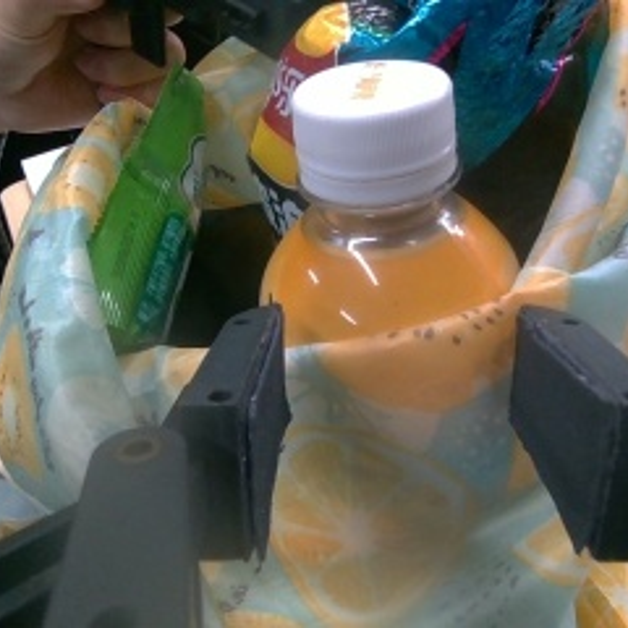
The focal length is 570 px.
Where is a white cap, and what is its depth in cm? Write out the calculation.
Pixel: (372, 105)
Opposite edges: (294, 137), (453, 129)
Size in pixels = sqrt((453 - 294)^2 + (137 - 129)^2) = 159 px
Real size ≈ 2.6 cm
Depth = focal length * real size / size in pixels = 570 * 2.6 / 159 = 9.3 cm
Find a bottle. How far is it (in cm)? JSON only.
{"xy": [391, 257], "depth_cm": 10.0}
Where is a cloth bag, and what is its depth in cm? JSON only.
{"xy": [417, 535], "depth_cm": 11.8}
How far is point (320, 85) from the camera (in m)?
0.094
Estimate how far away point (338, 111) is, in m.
0.086
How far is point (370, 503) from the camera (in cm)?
11.5
